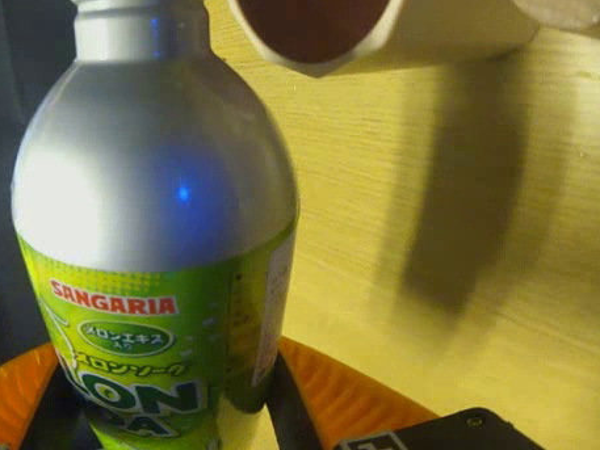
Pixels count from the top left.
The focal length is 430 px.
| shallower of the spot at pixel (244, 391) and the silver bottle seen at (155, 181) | the silver bottle seen at (155, 181) |
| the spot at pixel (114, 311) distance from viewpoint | 3.1 inches |
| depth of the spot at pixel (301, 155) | 11.7 inches |
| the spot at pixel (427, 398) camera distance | 10.0 inches |
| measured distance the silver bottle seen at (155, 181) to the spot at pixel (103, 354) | 2.0 inches |
